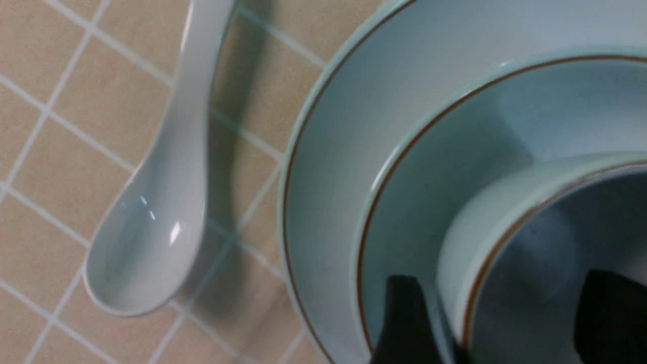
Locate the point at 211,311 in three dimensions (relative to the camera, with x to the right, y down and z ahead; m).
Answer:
(-0.051, 0.051, 0.192)

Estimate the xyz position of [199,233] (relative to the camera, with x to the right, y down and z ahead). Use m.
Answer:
(-0.052, 0.017, 0.181)

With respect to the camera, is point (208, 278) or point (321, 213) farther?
point (208, 278)

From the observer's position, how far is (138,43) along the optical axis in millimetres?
182

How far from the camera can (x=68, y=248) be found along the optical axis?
19.8cm

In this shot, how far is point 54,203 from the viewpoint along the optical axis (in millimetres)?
196

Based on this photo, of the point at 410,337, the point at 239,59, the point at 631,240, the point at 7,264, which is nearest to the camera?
the point at 410,337

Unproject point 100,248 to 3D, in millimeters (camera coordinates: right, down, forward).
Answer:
(-90, 23, 179)

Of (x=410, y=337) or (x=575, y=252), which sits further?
(x=575, y=252)

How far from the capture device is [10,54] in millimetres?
190

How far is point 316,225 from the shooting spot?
0.168 m

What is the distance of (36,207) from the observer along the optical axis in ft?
0.648

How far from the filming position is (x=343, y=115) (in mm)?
160

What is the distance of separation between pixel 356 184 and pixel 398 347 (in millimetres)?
86

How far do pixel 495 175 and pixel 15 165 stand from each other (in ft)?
0.644

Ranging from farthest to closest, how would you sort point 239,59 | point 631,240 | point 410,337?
1. point 239,59
2. point 631,240
3. point 410,337

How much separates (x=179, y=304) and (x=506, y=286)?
0.430ft

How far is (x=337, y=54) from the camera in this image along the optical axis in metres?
0.154

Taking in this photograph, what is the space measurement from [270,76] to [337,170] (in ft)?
0.151

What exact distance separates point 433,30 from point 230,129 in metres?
0.085

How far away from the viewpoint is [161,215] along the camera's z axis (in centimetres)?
18.7

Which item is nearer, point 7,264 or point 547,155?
point 547,155

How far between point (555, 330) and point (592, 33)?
0.101 m
